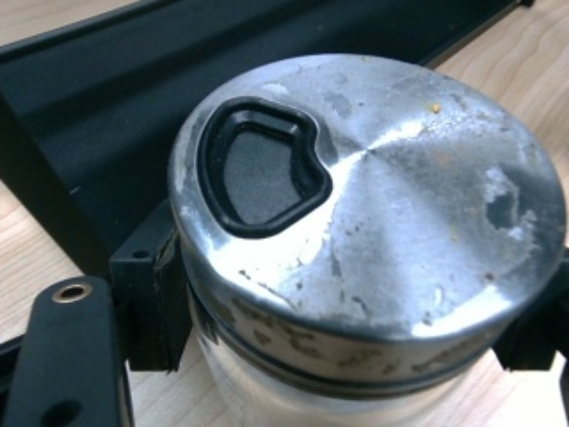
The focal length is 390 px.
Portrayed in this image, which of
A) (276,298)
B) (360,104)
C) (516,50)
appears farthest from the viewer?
(516,50)

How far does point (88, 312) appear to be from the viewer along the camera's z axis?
0.220ft

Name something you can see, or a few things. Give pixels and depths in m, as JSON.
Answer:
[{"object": "scuffed silver lid", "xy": [365, 214], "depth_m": 0.067}]

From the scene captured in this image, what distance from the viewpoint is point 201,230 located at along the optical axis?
6.6 cm

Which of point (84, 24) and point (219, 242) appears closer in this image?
point (219, 242)

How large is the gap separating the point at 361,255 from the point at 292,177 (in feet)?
0.069

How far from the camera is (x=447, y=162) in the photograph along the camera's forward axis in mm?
74

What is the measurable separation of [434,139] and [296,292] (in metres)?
0.043

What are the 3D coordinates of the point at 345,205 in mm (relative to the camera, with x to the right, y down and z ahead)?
(11, -1, 68)

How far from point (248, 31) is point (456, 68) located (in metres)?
0.150

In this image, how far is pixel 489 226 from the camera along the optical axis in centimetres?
6.7

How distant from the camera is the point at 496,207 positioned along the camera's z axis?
0.225ft

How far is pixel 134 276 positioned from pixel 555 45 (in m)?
0.342

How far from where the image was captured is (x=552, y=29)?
11.75 inches

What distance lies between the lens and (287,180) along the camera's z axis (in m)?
0.074

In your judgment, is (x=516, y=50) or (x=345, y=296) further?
(x=516, y=50)

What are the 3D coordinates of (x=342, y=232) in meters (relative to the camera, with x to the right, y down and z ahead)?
(0.010, 0.003, 0.066)

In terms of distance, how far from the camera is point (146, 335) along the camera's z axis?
8.0cm
